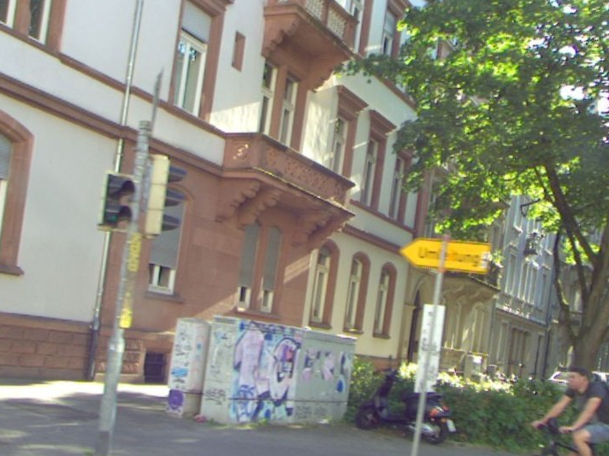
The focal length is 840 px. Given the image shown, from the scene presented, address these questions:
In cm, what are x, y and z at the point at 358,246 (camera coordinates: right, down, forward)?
(169, 58, 2703)

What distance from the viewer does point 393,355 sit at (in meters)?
30.4

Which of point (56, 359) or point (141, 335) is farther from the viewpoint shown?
point (141, 335)

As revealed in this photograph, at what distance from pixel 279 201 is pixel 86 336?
6661 millimetres

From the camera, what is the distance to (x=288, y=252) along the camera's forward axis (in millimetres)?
22727

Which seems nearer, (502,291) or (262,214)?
(262,214)

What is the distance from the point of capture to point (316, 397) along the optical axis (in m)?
14.9

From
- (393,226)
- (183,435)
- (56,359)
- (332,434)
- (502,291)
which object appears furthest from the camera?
(502,291)

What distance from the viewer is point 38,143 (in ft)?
48.5

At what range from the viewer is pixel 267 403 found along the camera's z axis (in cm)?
1363

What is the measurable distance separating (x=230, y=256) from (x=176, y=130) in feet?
11.5

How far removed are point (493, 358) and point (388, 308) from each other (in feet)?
46.9

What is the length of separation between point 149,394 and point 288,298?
25.4ft

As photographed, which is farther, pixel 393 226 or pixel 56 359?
pixel 393 226

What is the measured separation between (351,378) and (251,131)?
23.6 ft

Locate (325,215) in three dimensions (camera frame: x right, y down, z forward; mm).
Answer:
(516, -275, 22503)

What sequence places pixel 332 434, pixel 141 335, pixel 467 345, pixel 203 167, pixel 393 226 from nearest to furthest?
pixel 332 434, pixel 141 335, pixel 203 167, pixel 393 226, pixel 467 345

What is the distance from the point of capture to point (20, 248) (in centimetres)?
1452

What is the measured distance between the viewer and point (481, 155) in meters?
17.4

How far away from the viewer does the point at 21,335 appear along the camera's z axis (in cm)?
1443

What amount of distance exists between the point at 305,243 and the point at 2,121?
1096cm

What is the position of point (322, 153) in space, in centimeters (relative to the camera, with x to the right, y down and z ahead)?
(46, -198, 2408)

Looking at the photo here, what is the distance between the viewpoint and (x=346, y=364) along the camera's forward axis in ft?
52.3
